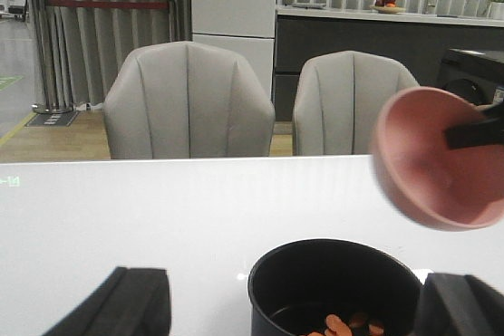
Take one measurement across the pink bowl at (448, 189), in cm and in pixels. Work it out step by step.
Actual span ≈ 13.7 cm
Opposite edges: (396, 94), (482, 226)
Apparent span = √((482 - 396)² + (226 - 94)²) = 158 px
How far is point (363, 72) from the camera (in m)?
1.459
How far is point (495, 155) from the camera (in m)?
0.409
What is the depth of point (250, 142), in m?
1.364
